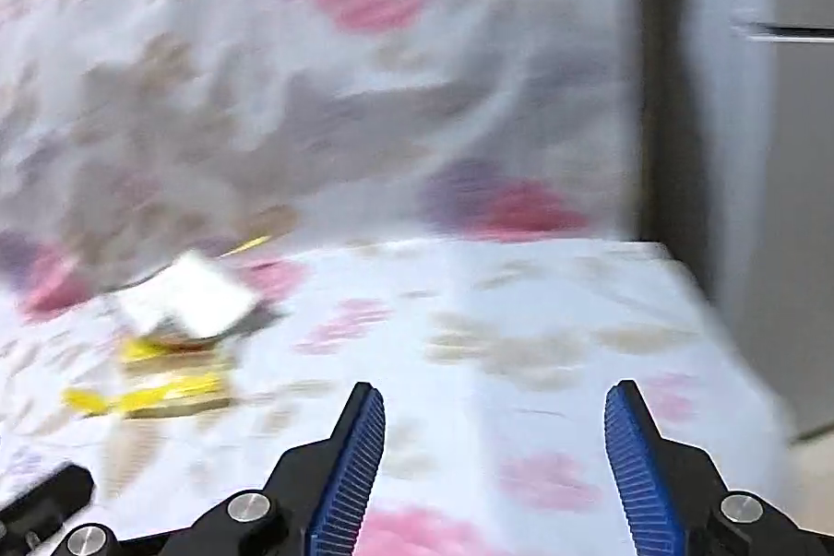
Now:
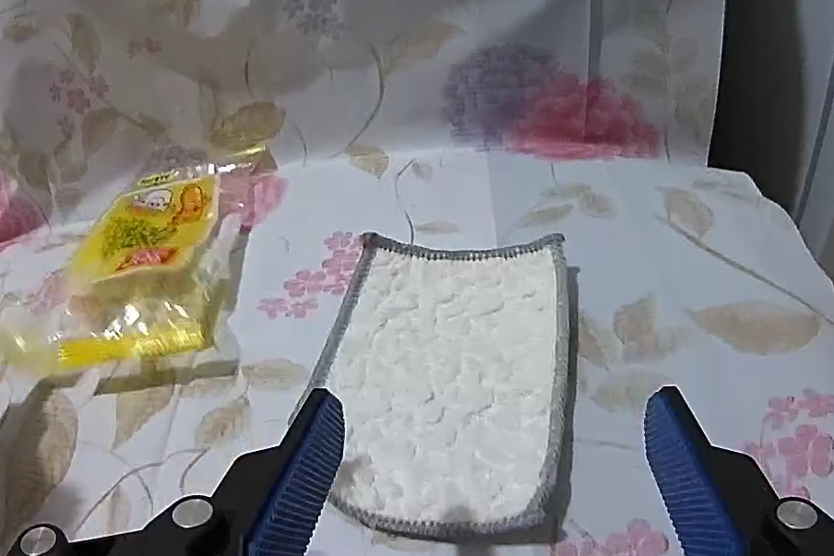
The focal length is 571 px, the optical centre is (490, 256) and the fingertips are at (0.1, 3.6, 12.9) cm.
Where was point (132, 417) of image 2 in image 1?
[183, 444]
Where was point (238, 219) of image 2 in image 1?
[268, 293]
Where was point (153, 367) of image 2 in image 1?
[202, 405]
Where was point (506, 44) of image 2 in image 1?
[466, 159]
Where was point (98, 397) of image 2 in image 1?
[151, 430]
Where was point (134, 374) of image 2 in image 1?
[184, 411]
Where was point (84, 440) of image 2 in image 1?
[138, 464]
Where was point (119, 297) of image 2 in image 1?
[173, 351]
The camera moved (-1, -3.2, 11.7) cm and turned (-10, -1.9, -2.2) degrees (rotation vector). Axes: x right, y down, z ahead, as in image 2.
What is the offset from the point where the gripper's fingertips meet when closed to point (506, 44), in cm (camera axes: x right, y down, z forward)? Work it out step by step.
Match in image 1: (466, 159)
Lens distortion: too large to triangulate
Estimated depth ≈ 33.7 cm
Right of the camera ≈ 1.0 cm
Down from the camera ≈ -13.2 cm
From the fingertips = (right, down, depth) − fingertips = (1.0, -13.2, 33.7) − (0.1, 3.6, 12.9) = (0.9, -16.8, 20.8) cm
Between the fingers? no
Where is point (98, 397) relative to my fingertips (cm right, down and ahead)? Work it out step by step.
Match in image 1: (151, 430)
Lens distortion: too large to triangulate
Estimated depth ≈ 21.2 cm
Right of the camera ≈ -18.1 cm
Down from the camera ≈ 6.5 cm
From the fingertips = (right, down, depth) − fingertips = (-18.1, 6.5, 21.2) − (0.1, 3.6, 12.9) = (-18.2, 2.9, 8.3) cm
Between the fingers? no
